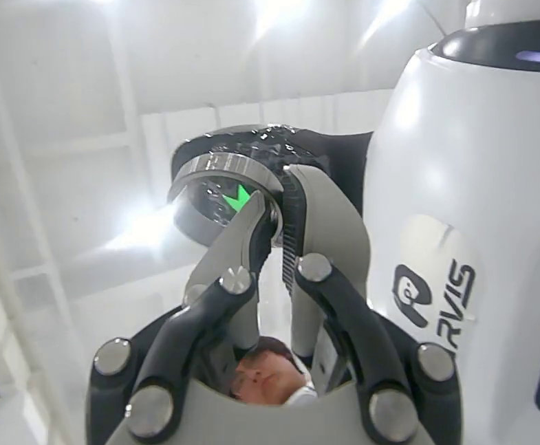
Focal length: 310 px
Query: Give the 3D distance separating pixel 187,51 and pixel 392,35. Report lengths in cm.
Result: 215.1
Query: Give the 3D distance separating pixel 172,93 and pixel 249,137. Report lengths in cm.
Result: 264.4
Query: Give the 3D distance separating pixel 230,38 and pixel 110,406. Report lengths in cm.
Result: 304.9
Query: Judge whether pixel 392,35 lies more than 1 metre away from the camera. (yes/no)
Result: Yes
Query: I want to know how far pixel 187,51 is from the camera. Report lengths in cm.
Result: 252.0
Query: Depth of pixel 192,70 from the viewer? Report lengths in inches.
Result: 102.6
